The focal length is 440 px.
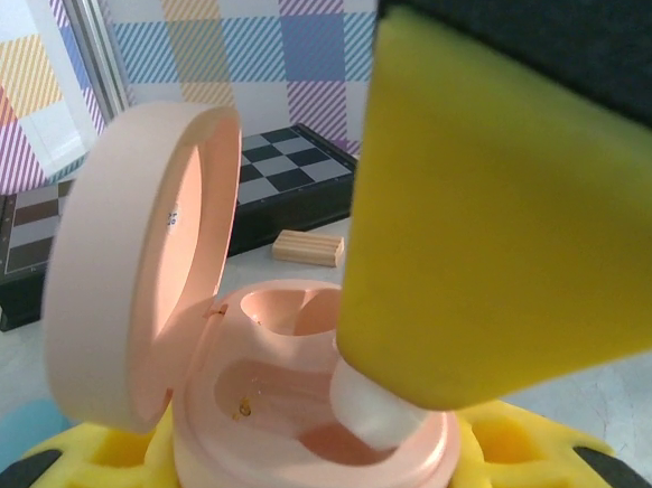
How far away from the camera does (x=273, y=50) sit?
2.024 feet

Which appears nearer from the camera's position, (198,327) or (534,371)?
(534,371)

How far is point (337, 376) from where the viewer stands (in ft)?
0.18

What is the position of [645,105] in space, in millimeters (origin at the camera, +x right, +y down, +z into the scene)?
(18, -8, 26)

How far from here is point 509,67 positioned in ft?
0.09

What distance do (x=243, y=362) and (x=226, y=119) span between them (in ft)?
0.13

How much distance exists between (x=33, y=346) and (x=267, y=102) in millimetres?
465

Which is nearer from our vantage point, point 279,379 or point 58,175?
point 279,379

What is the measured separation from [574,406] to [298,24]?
1.784 feet

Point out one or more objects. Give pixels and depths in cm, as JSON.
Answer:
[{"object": "small wooden block", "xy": [309, 246], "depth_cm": 39.4}, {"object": "case", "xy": [201, 415], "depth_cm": 5.5}, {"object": "earbud", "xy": [374, 410], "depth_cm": 5.3}]

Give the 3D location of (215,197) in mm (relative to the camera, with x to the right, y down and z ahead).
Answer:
(-22, -9, 88)

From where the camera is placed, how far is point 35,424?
246mm

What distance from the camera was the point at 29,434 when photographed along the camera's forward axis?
241mm

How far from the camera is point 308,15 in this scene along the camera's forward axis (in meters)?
0.58

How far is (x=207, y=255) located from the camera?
0.302 feet

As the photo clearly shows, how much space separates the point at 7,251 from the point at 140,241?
0.41 m

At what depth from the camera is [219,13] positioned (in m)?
0.60

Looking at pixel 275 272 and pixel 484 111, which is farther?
pixel 275 272
